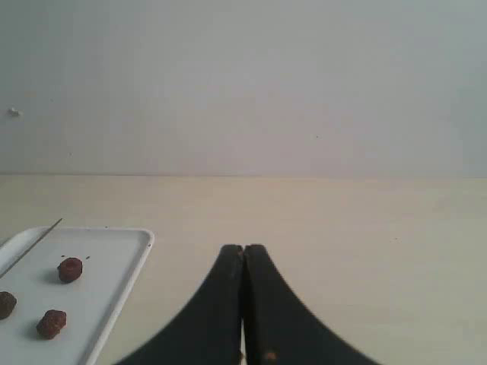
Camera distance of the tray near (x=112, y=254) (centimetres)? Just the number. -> 48.3
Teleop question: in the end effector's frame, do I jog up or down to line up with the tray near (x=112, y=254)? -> down
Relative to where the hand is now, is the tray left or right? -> left
